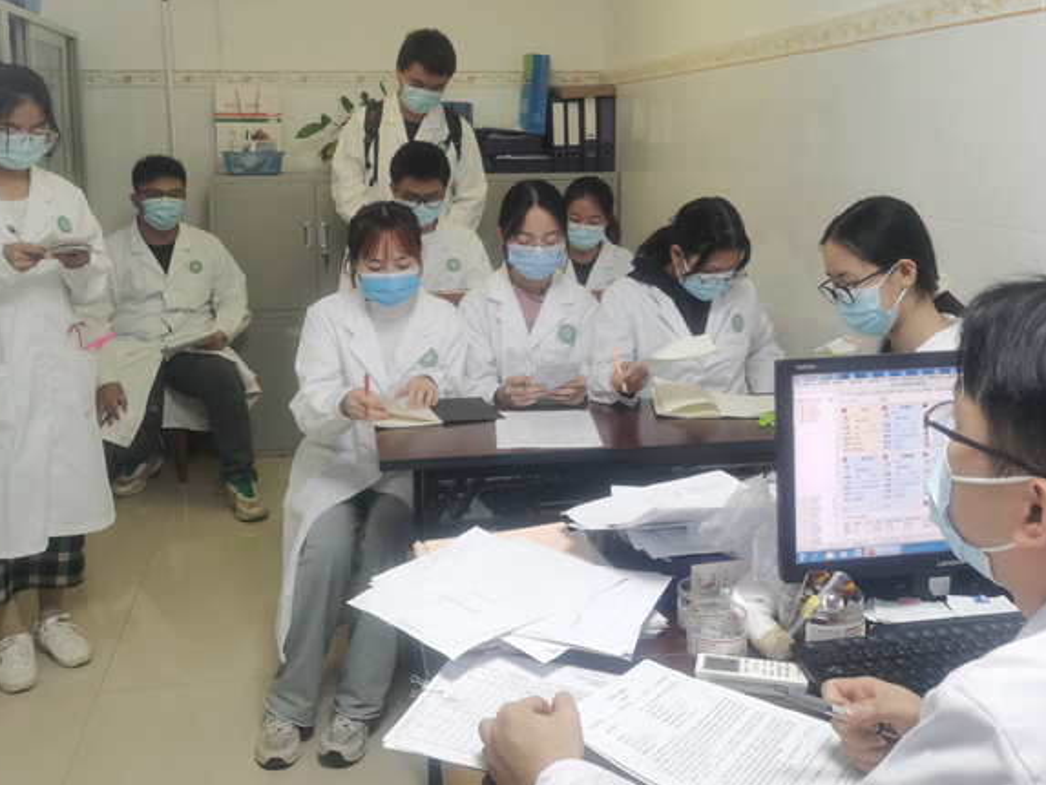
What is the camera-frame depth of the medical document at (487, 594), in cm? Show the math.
Opposite edges: (351, 604), (622, 577)
Physical span across the line of sight ~ 35.2 cm
Apparent span = sqrt((622 - 351)**2 + (604 - 577)**2) = 272 px
Focal length ~ 1140 px
Distance = focal length * physical span / apparent span = 1140 * 35.2 / 272 = 147.5 cm
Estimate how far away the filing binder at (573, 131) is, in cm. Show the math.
Opposite edges: (573, 99), (574, 171)
Physical span across the line of sight ~ 32.2 cm
Apparent span = sqrt((574 - 573)**2 + (171 - 99)**2) = 72 px
Distance = focal length * physical span / apparent span = 1140 * 32.2 / 72 = 509.8 cm
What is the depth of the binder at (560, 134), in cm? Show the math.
Opposite edges: (556, 98), (560, 171)
Physical span across the line of sight ~ 32.5 cm
Apparent span = sqrt((560 - 556)**2 + (171 - 98)**2) = 73 px
Distance = focal length * physical span / apparent span = 1140 * 32.5 / 73 = 507.5 cm
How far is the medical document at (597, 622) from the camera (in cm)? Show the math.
Opposite edges: (530, 655), (671, 578)
Physical span across the line of sight ~ 20.5 cm
Apparent span = sqrt((671 - 530)**2 + (655 - 578)**2) = 161 px
Distance = focal length * physical span / apparent span = 1140 * 20.5 / 161 = 145.2 cm
